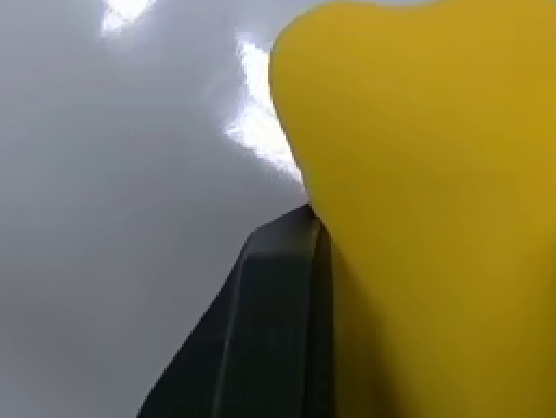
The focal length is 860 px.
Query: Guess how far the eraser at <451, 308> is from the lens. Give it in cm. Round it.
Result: ~9 cm
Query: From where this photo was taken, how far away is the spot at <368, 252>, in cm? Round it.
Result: ~9 cm
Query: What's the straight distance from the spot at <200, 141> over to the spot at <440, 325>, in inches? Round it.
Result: ~2 in
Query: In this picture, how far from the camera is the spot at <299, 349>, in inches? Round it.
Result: ~3 in
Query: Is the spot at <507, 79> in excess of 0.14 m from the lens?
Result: No
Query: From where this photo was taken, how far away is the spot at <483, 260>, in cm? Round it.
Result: ~9 cm
